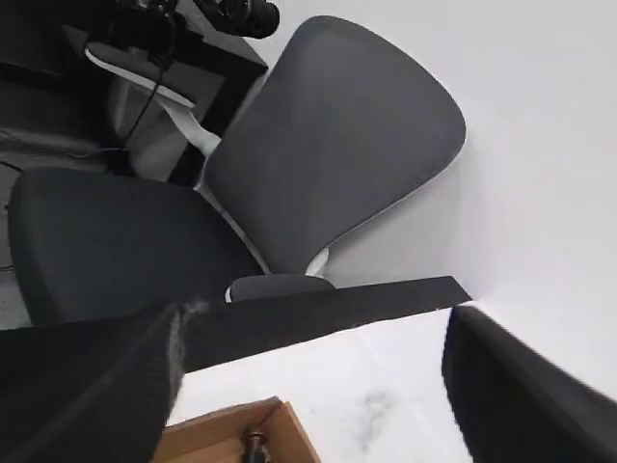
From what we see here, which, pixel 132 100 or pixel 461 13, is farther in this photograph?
pixel 132 100

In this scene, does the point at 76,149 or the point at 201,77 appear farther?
the point at 76,149

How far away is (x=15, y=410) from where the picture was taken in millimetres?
70

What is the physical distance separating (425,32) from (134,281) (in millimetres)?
725

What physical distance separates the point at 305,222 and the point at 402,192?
0.684 ft

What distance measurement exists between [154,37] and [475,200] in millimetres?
734

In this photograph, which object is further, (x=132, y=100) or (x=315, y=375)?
(x=132, y=100)

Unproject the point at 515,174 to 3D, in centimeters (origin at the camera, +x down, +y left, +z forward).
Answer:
(-6.4, -35.9, 83.5)

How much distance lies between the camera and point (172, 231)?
1.014 m

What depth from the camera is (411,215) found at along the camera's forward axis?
3.188 ft

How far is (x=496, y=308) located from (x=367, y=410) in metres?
0.451

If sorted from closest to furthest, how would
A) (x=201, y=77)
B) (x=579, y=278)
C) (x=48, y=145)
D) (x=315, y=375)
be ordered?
(x=315, y=375)
(x=579, y=278)
(x=201, y=77)
(x=48, y=145)

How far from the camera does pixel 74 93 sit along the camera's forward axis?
1.883 m

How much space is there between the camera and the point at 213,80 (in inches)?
47.69

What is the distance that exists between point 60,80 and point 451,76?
5.022 ft

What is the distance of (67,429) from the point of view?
0.067 meters

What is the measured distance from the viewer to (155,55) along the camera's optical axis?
1035 mm

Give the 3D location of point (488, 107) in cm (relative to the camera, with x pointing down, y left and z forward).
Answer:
(-18.6, -32.2, 86.2)

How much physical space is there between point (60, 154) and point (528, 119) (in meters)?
1.454

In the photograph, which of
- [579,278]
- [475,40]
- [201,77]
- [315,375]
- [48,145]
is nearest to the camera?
[315,375]

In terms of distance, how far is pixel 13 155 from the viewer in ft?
4.927

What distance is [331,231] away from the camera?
91.7 centimetres

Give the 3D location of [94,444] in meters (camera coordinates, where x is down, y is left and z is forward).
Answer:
(0.037, 0.034, 0.076)
